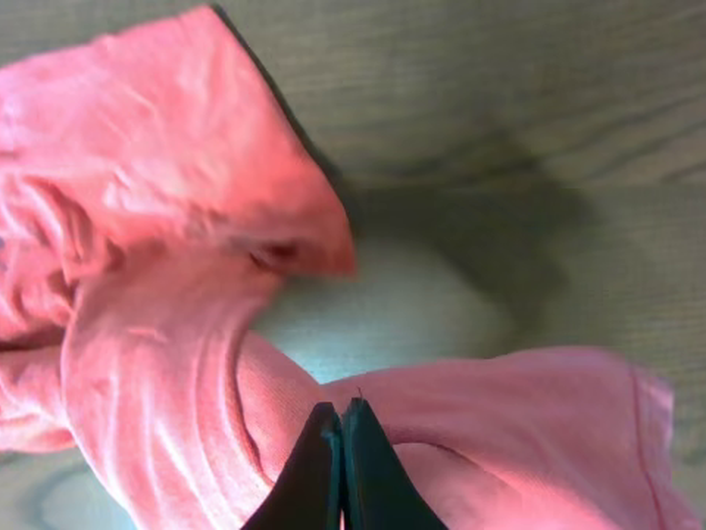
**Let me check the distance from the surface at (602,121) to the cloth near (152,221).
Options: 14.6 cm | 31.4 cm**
31.4 cm

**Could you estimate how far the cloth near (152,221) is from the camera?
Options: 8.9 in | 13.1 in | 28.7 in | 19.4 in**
13.1 in

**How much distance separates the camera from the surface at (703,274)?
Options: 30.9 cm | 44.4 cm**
30.9 cm

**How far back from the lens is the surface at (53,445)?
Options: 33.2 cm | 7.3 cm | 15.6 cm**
33.2 cm

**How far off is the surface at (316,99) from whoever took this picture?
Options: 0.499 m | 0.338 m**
0.338 m

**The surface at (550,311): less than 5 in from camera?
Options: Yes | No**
No

